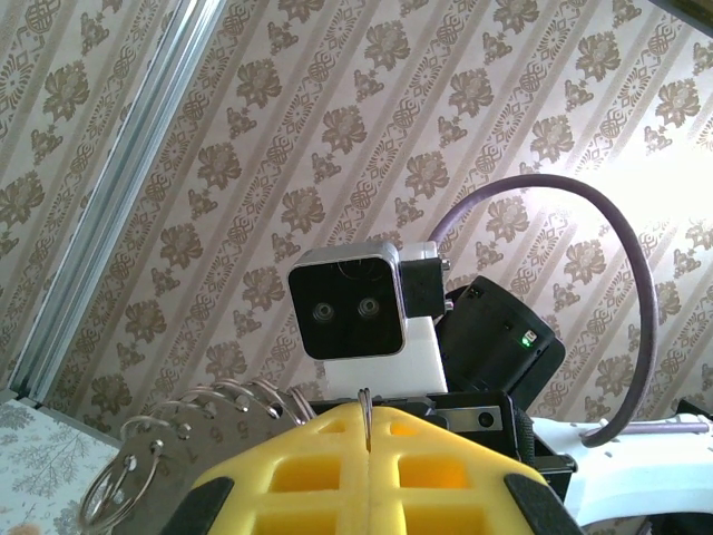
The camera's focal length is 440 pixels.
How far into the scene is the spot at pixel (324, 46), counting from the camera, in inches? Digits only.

24.8

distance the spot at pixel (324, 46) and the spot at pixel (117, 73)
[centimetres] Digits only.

28.0

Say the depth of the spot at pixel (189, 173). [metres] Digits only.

0.650

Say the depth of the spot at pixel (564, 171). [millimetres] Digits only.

654

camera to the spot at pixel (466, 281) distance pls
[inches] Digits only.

26.5

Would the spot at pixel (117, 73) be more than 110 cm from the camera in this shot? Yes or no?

no

